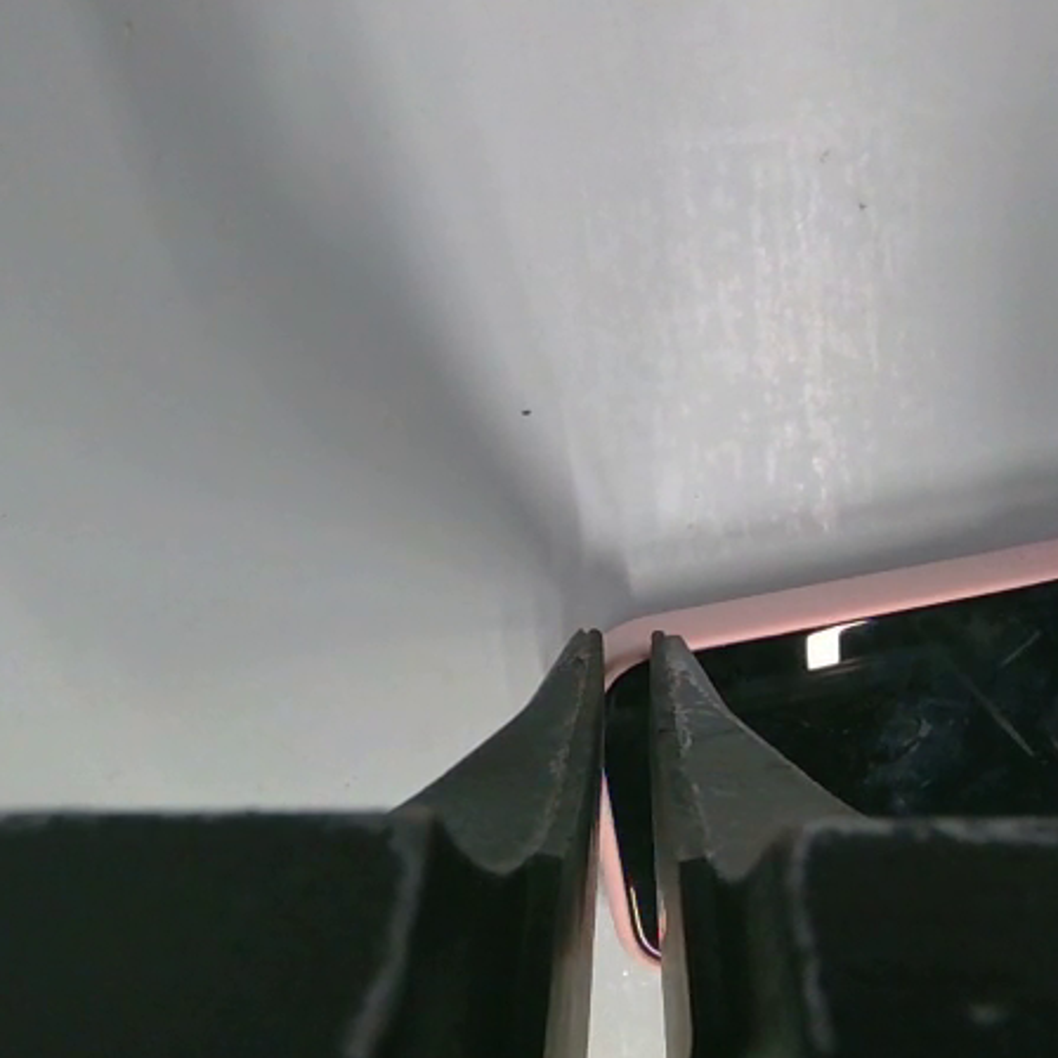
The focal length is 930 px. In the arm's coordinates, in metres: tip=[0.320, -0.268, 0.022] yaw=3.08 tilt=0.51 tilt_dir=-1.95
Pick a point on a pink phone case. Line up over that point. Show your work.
Pink phone case: pixel (877, 593)
Where the gripper would land: (614, 624)
Gap right in the picture ~ 0.041 m
Gap up in the picture ~ 0.009 m
Picture right, in the arm's axes = (cos(yaw), sin(yaw)) = (cos(3.08), sin(3.08)) = (-0.998, 0.062)
Picture up, in the arm's axes = (-sin(yaw), cos(yaw)) = (-0.062, -0.998)
Move = gap right * picture right + gap up * picture up = 0.041 * (-0.998, 0.062) + 0.009 * (-0.062, -0.998) = (-0.041, -0.006) m
New position = tip + move = (0.320, -0.268) + (-0.041, -0.006) = (0.279, -0.274) m
Length of the move = sqrt((-0.041)**2 + (-0.006)**2) = 0.041 m
Already lined up (within 0.02 m)? 0.041 >= 0.02, so no
